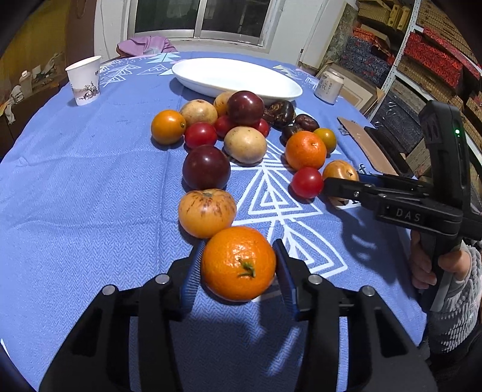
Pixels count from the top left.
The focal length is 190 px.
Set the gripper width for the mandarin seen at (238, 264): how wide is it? My estimate is 4.2 cm.
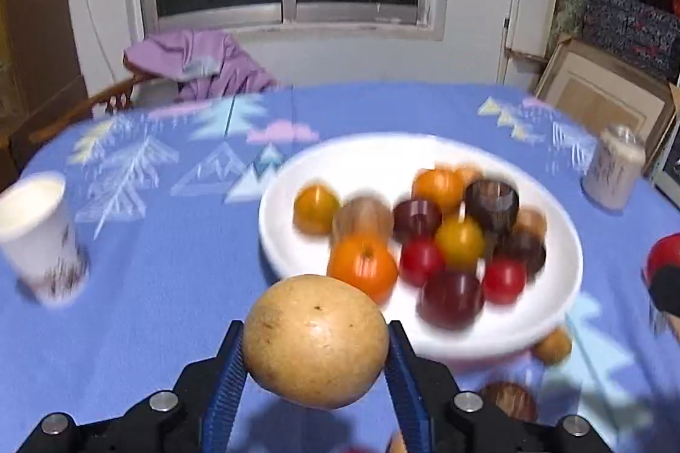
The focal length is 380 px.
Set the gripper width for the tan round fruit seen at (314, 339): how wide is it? My estimate is 4.3 cm.
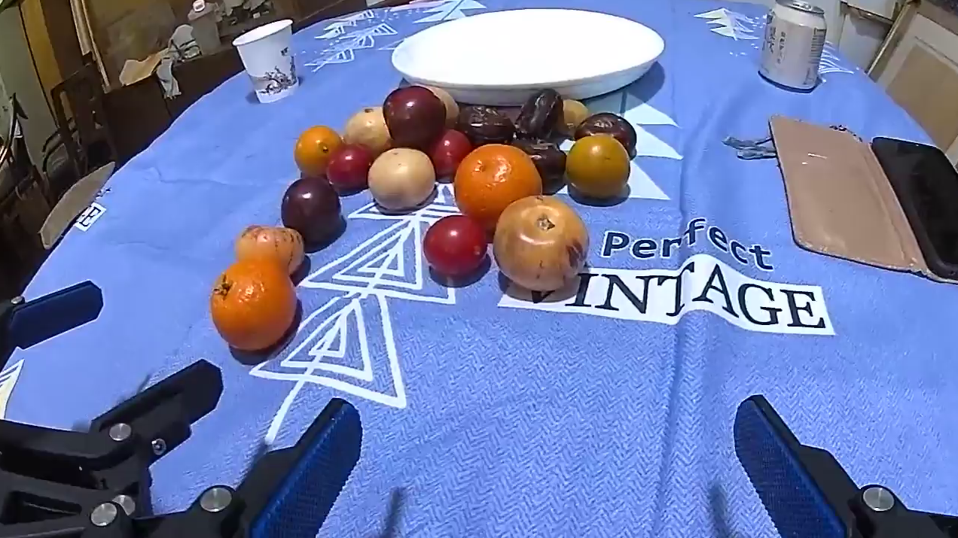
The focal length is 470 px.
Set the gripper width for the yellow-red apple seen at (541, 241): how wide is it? My estimate is 4.2 cm.
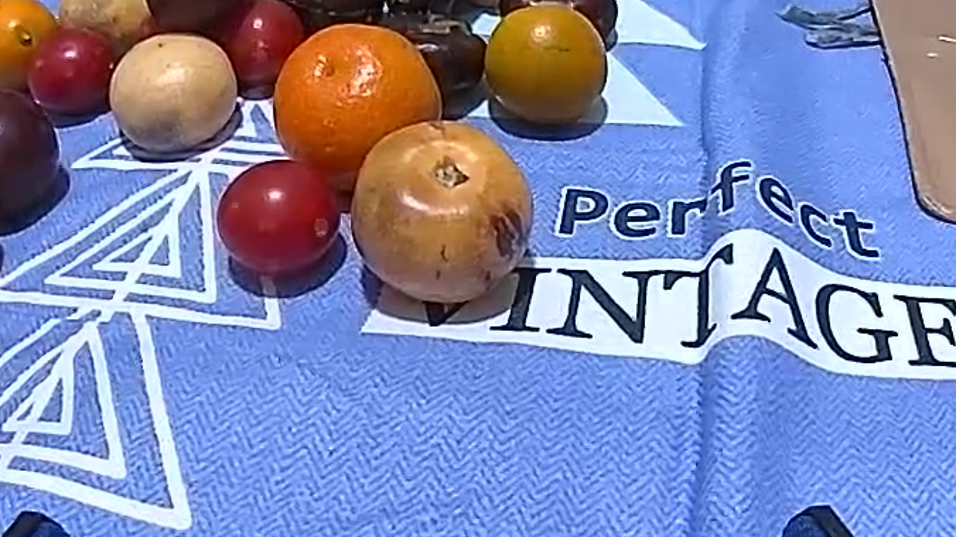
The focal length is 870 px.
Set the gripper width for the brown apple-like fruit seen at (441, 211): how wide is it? My estimate is 4.3 cm.
